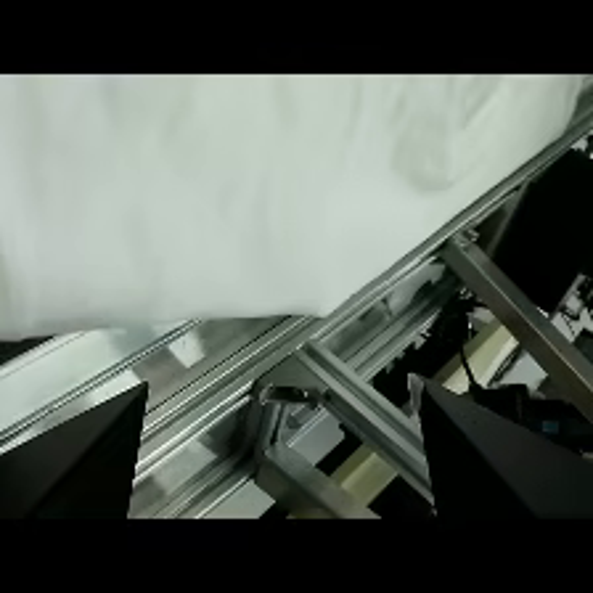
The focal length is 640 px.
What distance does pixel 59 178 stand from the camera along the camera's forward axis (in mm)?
222

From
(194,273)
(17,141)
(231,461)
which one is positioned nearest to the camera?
(17,141)

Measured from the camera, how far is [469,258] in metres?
0.458

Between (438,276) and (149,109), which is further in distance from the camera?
(438,276)

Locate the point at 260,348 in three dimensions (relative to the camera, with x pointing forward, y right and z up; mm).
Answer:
(403, -10, -26)

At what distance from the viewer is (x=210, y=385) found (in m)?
0.384

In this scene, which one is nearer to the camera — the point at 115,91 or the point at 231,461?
the point at 115,91

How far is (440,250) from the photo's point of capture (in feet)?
1.532

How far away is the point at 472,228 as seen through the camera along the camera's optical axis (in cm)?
49.1

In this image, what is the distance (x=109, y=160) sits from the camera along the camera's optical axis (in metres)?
0.232

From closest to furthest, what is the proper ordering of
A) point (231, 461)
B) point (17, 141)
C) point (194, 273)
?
point (17, 141) → point (194, 273) → point (231, 461)

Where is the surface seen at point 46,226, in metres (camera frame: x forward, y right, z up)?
(0.229, -0.083, 0.029)

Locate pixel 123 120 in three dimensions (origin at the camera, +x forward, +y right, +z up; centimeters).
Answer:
(22.7, -5.5, 6.7)

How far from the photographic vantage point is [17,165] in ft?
0.681

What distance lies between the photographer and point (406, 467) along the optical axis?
388mm

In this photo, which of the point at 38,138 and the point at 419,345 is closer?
the point at 38,138

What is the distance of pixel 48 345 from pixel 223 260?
8.9cm

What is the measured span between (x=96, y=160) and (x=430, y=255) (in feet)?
0.967

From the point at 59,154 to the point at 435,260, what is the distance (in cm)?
32.9

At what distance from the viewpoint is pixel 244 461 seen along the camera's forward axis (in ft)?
1.492

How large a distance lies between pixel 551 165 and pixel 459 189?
6.00 inches

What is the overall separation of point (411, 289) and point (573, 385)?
16.3cm

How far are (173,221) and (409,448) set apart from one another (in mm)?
210
